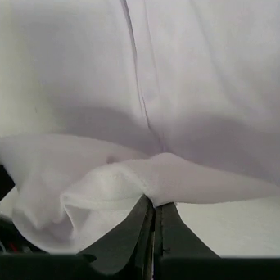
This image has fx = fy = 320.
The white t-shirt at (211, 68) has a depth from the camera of 21 cm.
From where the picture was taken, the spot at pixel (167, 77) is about 23 cm away.
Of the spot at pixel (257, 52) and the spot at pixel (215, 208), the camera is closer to the spot at pixel (257, 52).
